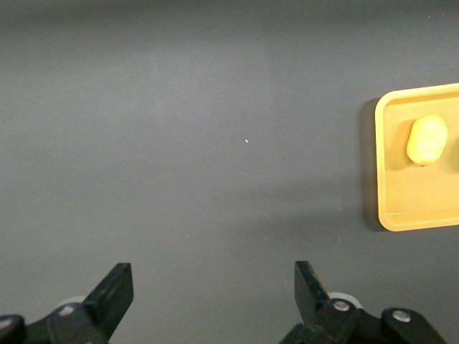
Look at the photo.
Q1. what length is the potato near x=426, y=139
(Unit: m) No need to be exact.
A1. 0.09 metres

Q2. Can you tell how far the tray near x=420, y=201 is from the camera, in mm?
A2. 544 millimetres

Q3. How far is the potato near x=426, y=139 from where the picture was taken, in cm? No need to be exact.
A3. 47 centimetres

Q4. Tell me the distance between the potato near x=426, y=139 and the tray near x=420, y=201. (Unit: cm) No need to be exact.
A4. 14 centimetres

